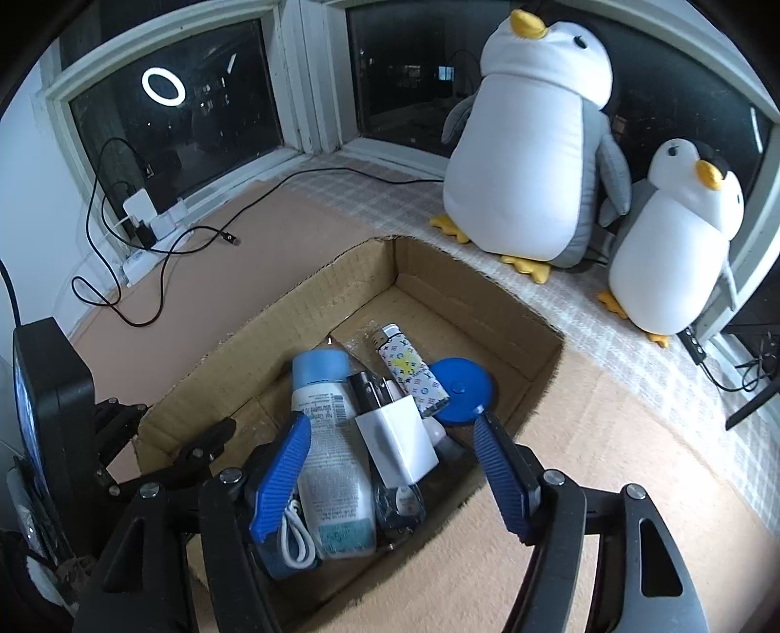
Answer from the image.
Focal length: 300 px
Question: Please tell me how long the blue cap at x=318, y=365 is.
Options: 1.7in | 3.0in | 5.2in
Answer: 1.7in

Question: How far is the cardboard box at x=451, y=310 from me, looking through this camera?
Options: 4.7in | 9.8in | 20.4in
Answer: 9.8in

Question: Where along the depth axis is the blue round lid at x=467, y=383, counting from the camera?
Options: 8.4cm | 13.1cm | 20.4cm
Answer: 20.4cm

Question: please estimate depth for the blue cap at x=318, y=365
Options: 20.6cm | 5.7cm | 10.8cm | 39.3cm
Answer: 20.6cm

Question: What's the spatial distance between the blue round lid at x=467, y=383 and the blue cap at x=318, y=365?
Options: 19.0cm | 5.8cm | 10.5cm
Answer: 10.5cm

